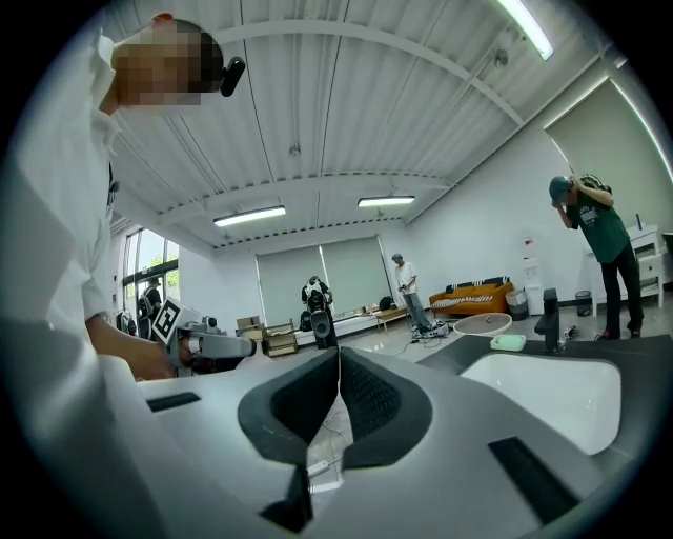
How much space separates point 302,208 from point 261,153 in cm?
155.7

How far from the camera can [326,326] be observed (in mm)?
2764

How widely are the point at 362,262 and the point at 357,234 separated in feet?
2.740

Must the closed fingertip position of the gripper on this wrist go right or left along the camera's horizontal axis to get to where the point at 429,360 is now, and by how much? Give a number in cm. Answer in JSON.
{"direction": "right", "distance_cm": 36.2}

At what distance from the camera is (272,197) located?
91.23 inches

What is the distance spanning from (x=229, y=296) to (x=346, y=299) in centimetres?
313.7

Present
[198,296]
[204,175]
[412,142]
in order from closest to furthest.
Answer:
[204,175] → [412,142] → [198,296]

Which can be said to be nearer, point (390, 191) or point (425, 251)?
point (390, 191)

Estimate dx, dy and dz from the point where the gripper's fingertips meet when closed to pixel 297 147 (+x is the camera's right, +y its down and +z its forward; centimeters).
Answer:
(-52.6, -158.2, 153.7)

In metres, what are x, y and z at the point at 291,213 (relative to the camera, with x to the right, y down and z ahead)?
(-1.014, -1.210, 3.148)

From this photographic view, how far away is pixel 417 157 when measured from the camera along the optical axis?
2.133m

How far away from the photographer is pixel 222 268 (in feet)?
11.951

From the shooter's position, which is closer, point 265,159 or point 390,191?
point 265,159

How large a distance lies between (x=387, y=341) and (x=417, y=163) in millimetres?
3339

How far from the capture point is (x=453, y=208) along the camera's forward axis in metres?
3.013

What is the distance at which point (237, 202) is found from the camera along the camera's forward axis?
6.937 feet

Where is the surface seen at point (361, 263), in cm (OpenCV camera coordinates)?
(61.8, -19.2, 451.2)

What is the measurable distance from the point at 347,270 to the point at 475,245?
3.189m

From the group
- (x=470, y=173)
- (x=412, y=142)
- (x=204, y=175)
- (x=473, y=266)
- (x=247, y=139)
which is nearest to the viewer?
(x=247, y=139)

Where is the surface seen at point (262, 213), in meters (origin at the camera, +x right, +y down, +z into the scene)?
(-1.222, -0.904, 2.265)

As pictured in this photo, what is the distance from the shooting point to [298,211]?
313.2 cm

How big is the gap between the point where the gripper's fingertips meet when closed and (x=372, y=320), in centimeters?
411.4

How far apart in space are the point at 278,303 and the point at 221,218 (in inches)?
98.25

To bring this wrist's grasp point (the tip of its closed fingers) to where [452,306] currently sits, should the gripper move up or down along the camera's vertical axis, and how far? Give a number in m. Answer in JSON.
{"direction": "down", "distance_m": 0.711}

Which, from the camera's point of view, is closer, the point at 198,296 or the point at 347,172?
the point at 347,172

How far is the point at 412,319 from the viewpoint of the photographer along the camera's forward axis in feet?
10.410

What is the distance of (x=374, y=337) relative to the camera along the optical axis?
3.317 metres
